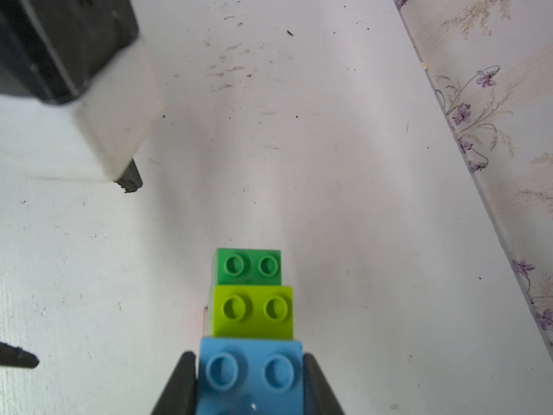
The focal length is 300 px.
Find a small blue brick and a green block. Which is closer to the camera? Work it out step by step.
Small blue brick: pixel (249, 407), depth ≈ 7.9 cm
Green block: pixel (241, 266), depth ≈ 10.1 cm
Compare the depths: 7.9 < 10.1
Closer to the camera: small blue brick
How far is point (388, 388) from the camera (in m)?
0.271
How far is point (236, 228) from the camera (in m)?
0.284
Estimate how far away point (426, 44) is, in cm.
40.2
